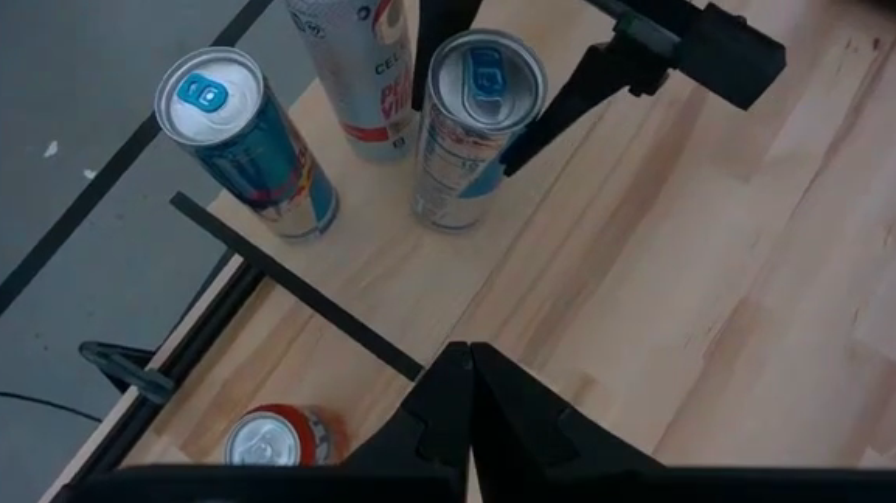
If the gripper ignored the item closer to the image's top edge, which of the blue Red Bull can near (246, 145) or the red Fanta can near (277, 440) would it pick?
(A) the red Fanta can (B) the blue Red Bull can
A

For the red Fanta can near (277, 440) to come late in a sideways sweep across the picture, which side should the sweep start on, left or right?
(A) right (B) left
A

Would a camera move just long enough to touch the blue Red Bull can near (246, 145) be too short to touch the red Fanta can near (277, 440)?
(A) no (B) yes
B

